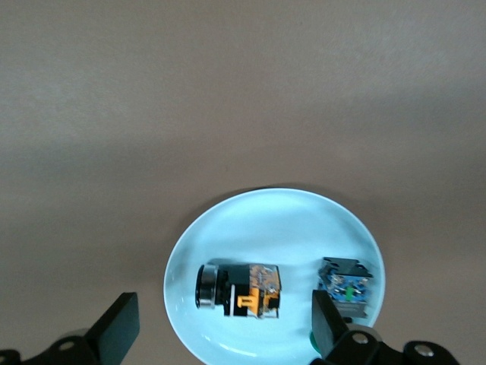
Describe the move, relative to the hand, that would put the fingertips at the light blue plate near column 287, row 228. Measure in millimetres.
Right: 45 mm, up: 19 mm, forward: 84 mm
